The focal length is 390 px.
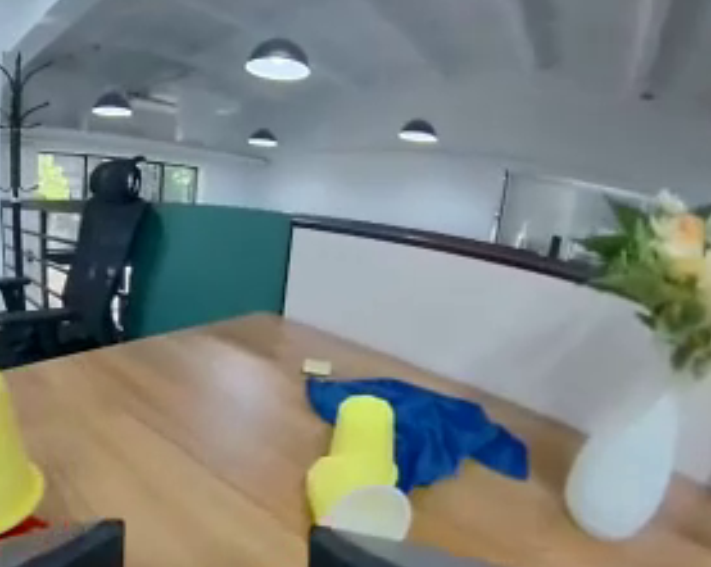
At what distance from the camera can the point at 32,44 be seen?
183.6 centimetres

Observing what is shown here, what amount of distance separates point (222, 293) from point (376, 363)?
1.669 ft

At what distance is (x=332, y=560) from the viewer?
80 mm

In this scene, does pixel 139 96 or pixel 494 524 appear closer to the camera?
pixel 494 524

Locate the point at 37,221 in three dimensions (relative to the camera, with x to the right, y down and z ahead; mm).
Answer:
(-1979, -483, 1928)

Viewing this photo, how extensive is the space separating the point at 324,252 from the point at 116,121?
5165 mm

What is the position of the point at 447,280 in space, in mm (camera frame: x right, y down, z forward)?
(157, -6, 696)

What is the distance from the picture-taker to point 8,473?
124 mm

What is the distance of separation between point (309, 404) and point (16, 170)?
1.95 m

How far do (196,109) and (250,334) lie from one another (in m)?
5.46

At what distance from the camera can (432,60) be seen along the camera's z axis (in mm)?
4951

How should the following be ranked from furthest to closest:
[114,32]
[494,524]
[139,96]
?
[139,96] > [114,32] > [494,524]

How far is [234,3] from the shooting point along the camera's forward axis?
3.46 m

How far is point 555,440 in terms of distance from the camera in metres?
0.55

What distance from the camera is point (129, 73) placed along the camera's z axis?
433.0 centimetres

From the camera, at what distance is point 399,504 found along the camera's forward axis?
268mm

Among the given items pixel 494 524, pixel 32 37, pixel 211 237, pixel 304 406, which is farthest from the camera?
pixel 32 37

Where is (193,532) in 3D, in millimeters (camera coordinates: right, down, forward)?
(-115, 196, 245)

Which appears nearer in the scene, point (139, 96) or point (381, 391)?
point (381, 391)

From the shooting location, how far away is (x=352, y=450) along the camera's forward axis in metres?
0.33

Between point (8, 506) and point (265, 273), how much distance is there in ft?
2.67

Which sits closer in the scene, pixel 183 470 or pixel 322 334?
pixel 183 470

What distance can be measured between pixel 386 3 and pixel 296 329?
162.82 inches
